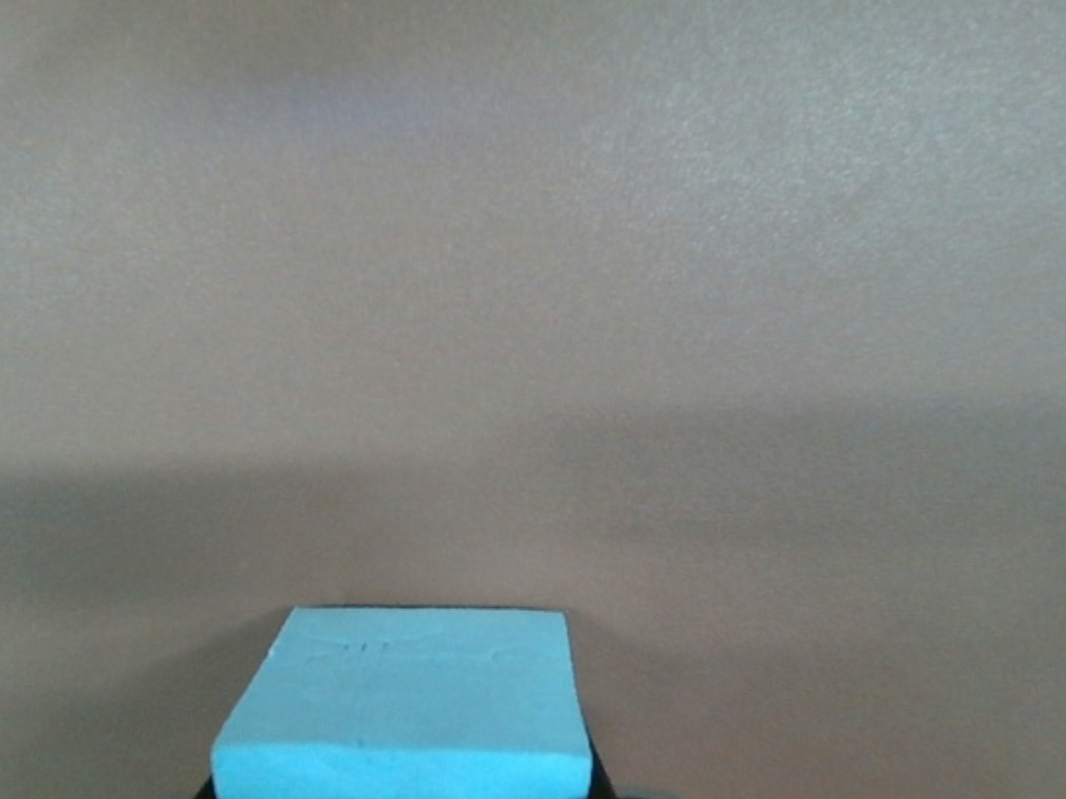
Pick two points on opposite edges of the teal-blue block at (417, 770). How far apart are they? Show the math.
Actual size ≈ 5.8 cm
Edges: (213, 770), (589, 770)
Apparent size = 589 - 213 = 376 px
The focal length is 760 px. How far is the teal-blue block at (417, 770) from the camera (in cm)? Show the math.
Depth = focal length · actual size / apparent size = 760 · 5.8 / 376 = 11.7 cm
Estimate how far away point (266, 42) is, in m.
0.157
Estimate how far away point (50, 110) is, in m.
0.161
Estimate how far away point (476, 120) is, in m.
0.159
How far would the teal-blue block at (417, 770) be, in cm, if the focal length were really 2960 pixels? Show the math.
Depth = focal length · actual size / apparent size = 2960 · 5.8 / 376 = 45.7 cm
